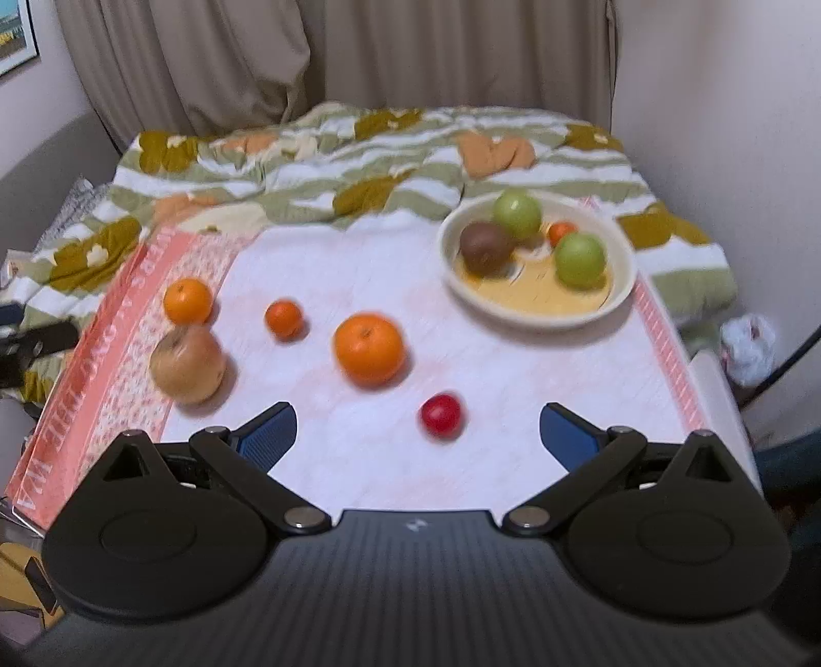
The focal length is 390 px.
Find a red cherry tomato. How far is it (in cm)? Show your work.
Pixel: (440, 413)
Opposite edges: (431, 397), (454, 435)
Size in the image = √((454 - 431)² + (435 - 397)²) = 44 px
Real size ≈ 3.2 cm
Distance from the camera = focal length · real size / size in the image = 390 · 3.2 / 44 = 28.4 cm
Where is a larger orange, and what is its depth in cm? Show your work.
Pixel: (369, 348)
Opposite edges: (349, 317), (390, 379)
Size in the image = √((390 - 349)² + (379 - 317)²) = 74 px
Real size ≈ 5.8 cm
Distance from the camera = focal length · real size / size in the image = 390 · 5.8 / 74 = 30.6 cm
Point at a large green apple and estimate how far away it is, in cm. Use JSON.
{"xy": [517, 212], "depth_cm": 37.6}
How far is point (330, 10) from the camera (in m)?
1.00
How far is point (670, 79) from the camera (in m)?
0.74
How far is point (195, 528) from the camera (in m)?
0.05
